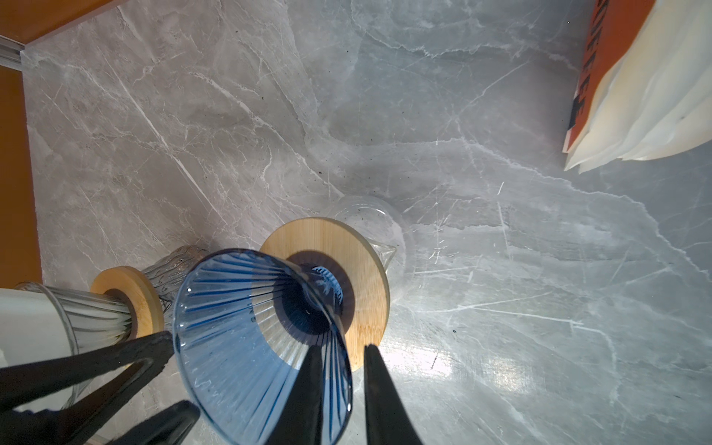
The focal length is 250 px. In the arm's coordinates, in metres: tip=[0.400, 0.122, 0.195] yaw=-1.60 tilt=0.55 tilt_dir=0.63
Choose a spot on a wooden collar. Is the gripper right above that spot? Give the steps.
Wooden collar: pixel (362, 270)
Spot straight below the gripper: (379, 300)
Offset right in the image: about -0.011 m
Offset up in the image: about 0.017 m
Image right, in the arm's axes = (cos(yaw), sin(yaw)) = (cos(-1.60), sin(-1.60)) = (-0.029, -1.000)
Image up, in the arm's axes = (-sin(yaw), cos(yaw)) = (1.000, -0.029)
Move = offset right * image right + offset up * image up = -0.011 * (-0.029, -1.000) + 0.017 * (1.000, -0.029) = (0.017, 0.011) m
Target = tip + move = (0.400, 0.122) + (0.017, 0.011) = (0.417, 0.133) m
Length of the move = sqrt(0.017^2 + 0.011^2) = 0.02025 m
Lined up (within 0.02 m)? 0.02025 >= 0.02, so no
